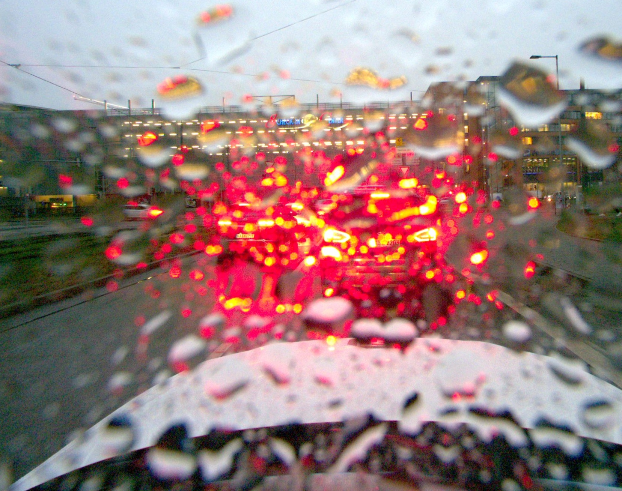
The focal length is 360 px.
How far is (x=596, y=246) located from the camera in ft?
27.4

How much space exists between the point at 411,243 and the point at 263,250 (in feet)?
20.9

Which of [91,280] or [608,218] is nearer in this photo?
[91,280]

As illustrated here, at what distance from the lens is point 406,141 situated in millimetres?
25978

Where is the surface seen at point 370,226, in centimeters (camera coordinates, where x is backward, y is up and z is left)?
(-521, 28, -89)

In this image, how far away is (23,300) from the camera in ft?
21.0

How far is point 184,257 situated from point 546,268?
30.2 feet

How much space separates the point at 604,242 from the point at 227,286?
34.1 feet

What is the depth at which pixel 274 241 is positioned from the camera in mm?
10797

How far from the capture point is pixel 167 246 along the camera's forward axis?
12.7m

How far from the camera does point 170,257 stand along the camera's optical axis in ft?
33.7

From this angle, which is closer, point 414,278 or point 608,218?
point 414,278

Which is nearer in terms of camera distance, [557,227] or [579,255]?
[579,255]

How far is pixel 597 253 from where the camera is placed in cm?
771

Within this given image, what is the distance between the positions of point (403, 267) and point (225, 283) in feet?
21.6

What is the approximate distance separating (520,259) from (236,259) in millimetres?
7483

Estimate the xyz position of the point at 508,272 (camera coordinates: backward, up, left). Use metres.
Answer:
(-7.21, -0.57, -4.19)

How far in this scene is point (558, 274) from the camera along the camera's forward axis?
677 centimetres

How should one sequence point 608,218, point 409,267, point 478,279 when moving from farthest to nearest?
point 608,218
point 478,279
point 409,267

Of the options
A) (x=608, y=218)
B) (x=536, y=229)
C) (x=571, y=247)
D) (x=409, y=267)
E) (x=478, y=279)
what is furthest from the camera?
(x=608, y=218)

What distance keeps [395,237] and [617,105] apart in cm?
1533

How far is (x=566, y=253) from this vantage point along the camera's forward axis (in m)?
7.99

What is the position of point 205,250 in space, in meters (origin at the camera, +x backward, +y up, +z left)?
(-12.38, -0.07, 3.21)
